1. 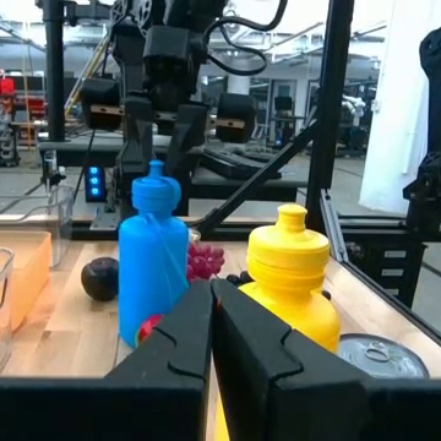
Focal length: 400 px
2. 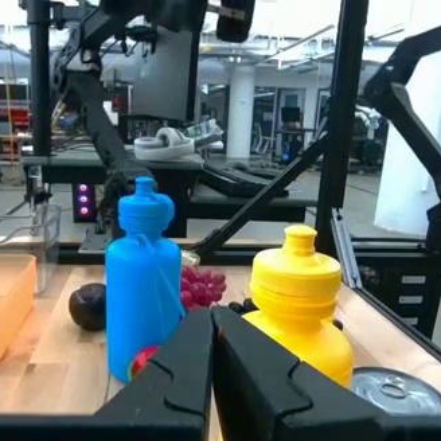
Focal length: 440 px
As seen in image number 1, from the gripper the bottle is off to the left.
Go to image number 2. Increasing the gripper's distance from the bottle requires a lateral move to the right.
